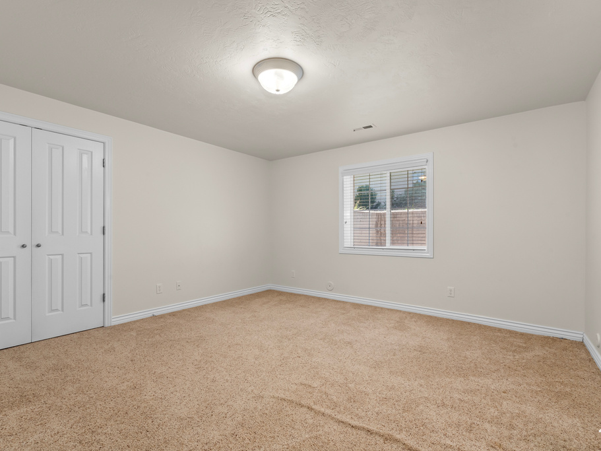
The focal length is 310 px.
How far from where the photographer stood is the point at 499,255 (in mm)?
3705

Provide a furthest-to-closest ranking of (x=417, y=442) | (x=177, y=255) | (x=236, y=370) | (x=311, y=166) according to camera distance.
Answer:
(x=311, y=166) → (x=177, y=255) → (x=236, y=370) → (x=417, y=442)

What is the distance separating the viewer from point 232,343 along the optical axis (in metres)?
3.06

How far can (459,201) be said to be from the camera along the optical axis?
3.97 metres

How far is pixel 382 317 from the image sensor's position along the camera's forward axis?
400 centimetres

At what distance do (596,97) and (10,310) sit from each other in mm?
5740

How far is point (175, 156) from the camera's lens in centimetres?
429

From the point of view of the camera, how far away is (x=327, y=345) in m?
3.06

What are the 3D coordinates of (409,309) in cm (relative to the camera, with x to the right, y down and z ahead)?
(149, 116, 431)

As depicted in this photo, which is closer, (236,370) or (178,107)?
(236,370)

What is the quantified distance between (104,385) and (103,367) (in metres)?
0.35

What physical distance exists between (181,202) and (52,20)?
2.62 meters

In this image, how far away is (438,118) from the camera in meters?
3.73

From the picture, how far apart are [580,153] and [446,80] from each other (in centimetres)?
174

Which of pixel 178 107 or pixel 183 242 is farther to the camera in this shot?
pixel 183 242

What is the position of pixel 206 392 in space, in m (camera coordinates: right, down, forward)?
(-0.65, 1.16, 2.12)

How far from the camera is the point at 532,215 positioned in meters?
3.51

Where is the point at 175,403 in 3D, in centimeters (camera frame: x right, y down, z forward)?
(-82, 116, 198)

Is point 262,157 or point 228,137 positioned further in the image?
point 262,157

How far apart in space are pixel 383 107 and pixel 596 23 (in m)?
1.68

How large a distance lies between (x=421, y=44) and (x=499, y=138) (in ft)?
6.72

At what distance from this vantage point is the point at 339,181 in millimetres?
5009

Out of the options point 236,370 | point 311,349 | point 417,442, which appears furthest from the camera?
point 311,349
